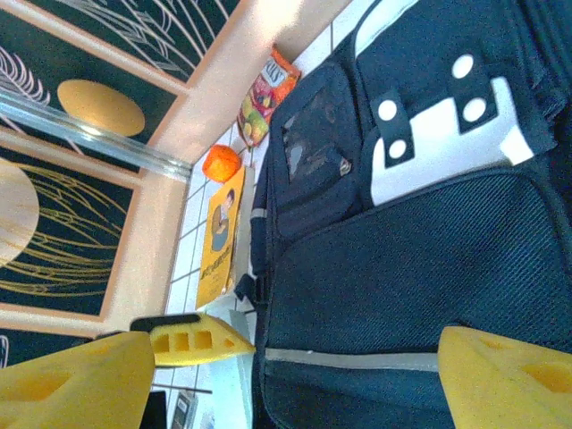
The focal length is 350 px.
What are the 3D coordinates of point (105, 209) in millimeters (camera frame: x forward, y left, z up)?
(811, 418, 20)

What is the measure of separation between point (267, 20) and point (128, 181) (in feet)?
1.717

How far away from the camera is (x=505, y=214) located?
0.589 ft

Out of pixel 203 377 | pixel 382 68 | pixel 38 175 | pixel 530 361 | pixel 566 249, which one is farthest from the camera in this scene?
pixel 38 175

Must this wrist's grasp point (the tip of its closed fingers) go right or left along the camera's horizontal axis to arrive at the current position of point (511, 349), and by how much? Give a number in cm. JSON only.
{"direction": "right", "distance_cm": 4.6}

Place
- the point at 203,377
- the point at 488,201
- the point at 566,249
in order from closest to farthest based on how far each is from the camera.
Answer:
the point at 566,249 < the point at 488,201 < the point at 203,377

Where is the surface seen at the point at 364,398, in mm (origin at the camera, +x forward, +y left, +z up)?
(214, -48, -110)

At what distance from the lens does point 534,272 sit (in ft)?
0.527

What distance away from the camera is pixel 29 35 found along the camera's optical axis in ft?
2.012

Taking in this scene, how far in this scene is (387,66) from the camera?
28.8cm

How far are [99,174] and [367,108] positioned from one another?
0.736 meters

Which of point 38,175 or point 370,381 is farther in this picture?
point 38,175

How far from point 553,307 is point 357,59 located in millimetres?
250

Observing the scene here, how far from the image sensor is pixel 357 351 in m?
0.233

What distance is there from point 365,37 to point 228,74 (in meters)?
0.414

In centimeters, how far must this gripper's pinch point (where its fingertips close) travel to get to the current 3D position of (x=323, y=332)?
18.1

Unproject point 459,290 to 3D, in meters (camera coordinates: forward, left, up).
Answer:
(0.188, -0.093, -0.039)

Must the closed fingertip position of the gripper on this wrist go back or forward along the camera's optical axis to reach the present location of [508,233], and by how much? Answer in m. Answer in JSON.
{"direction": "forward", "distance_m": 0.081}

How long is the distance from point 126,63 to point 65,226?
36.5 centimetres

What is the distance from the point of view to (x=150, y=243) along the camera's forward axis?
2.774 feet

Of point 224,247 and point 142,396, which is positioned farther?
point 224,247

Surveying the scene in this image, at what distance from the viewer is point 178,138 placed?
0.848 metres

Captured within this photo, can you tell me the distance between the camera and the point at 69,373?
0.070 meters

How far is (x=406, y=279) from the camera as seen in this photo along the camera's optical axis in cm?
21.9

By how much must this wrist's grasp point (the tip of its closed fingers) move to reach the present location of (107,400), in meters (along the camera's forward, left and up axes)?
(-0.021, 0.039, -0.003)

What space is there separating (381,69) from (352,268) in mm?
168

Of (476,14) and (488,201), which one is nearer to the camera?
(488,201)
